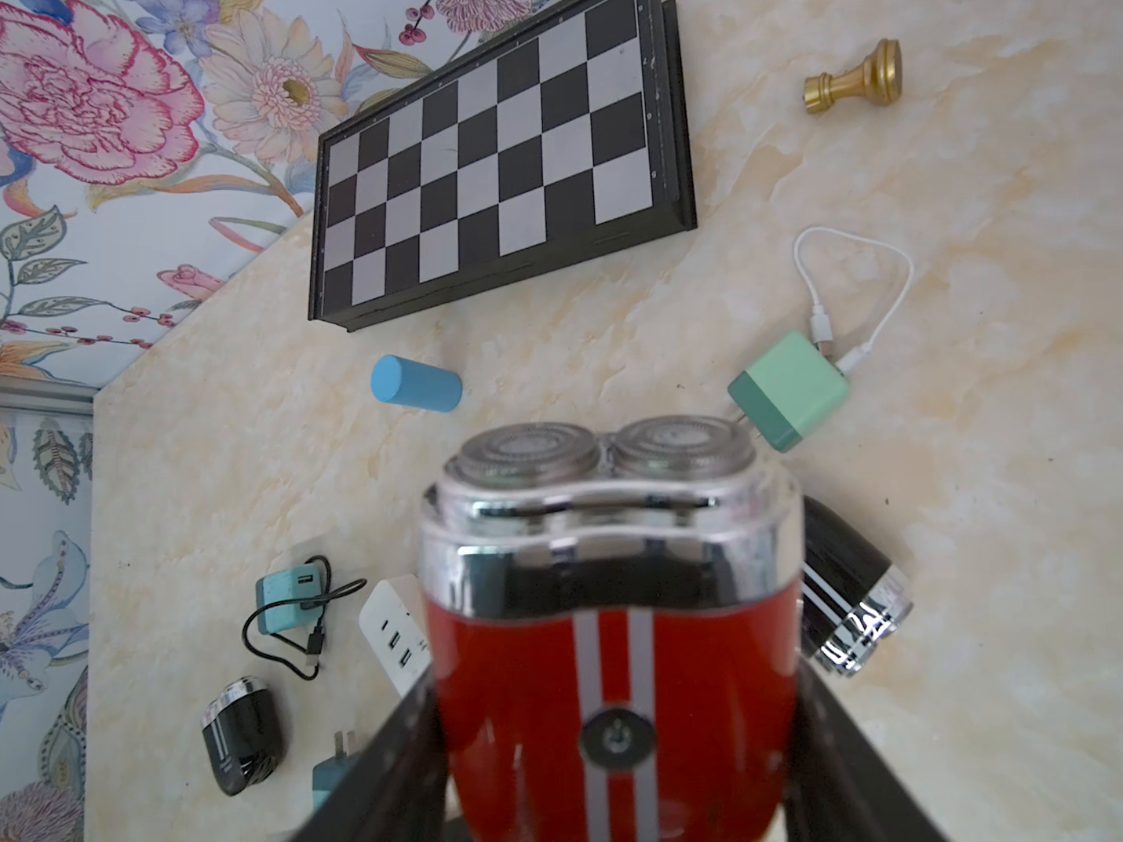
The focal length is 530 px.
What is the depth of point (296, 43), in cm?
41.0
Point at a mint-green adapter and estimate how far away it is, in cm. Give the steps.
Pixel: (789, 390)
Edges: (760, 357), (819, 425)
Span in pixels = sqrt((819 - 760)^2 + (425 - 357)^2) = 90 px
Physical span: about 4.3 cm
Distance from the camera = focal length * physical span / span in pixels = 530 * 4.3 / 90 = 25.3 cm
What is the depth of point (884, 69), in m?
0.271
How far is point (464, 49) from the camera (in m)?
0.455
